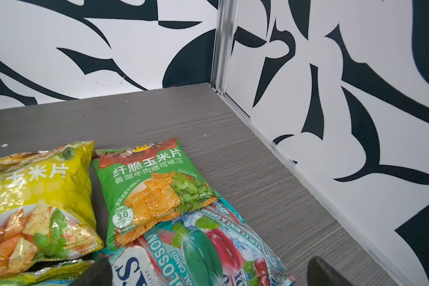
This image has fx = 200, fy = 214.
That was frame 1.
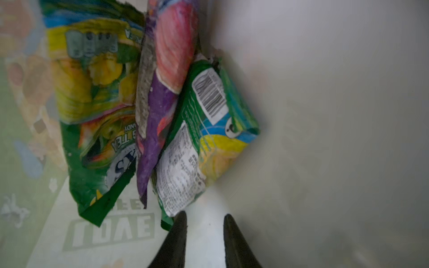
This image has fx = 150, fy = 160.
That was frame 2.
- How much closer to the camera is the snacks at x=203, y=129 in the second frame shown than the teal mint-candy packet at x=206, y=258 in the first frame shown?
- 100 millimeters
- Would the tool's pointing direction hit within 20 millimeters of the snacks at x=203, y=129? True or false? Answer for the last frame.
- false
